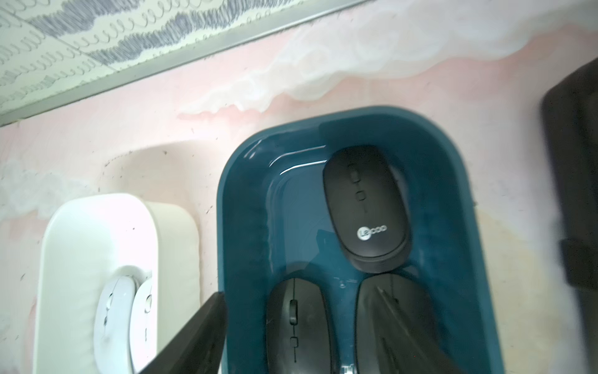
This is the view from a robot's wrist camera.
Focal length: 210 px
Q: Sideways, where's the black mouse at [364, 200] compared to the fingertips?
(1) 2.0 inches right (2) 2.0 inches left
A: (1)
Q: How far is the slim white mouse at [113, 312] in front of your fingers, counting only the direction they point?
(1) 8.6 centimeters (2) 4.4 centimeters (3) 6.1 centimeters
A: (1)
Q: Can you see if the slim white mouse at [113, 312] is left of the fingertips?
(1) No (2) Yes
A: (2)
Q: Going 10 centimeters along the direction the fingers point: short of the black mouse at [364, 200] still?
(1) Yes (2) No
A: (2)
